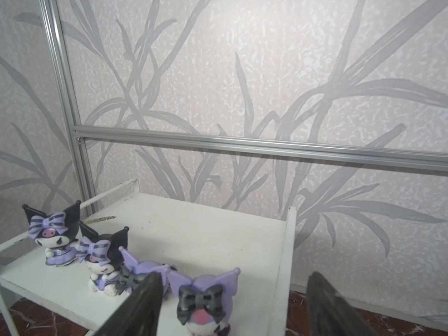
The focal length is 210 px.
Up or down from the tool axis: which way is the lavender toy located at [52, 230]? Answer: down
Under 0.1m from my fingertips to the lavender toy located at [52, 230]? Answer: nope
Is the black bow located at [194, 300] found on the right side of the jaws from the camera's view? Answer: nope
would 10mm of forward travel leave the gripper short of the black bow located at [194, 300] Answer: yep
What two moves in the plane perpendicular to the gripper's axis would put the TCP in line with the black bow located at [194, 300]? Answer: 0.022m to the left; 0.047m down
